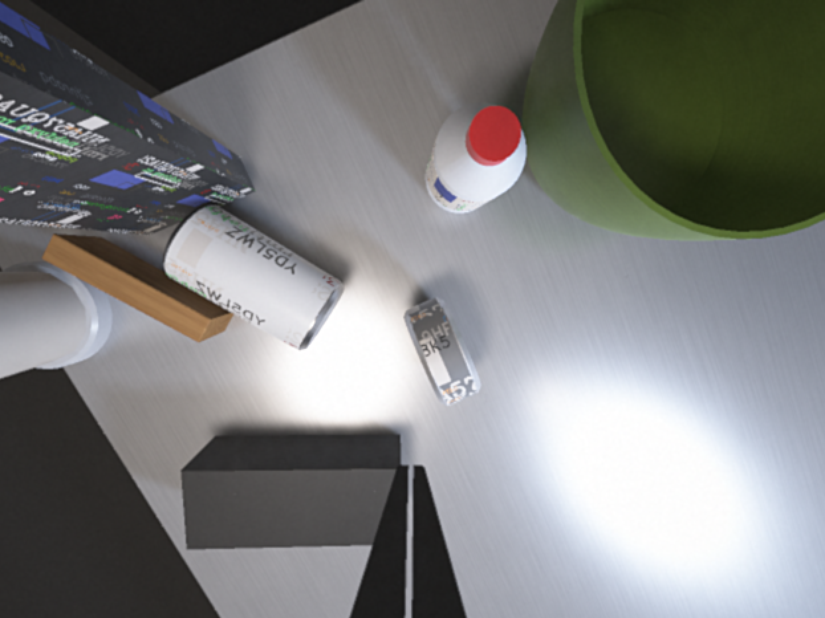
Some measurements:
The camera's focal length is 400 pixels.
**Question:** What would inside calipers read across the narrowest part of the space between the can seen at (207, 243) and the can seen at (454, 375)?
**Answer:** 5.3 centimetres

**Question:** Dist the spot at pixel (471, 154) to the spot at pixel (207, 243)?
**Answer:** 19.4 centimetres

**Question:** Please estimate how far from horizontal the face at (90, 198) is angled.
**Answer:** 90°

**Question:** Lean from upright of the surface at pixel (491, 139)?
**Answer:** 90°

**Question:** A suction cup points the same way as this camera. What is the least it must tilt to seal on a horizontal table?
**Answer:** 8°

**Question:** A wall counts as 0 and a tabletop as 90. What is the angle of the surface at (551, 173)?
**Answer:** 7°

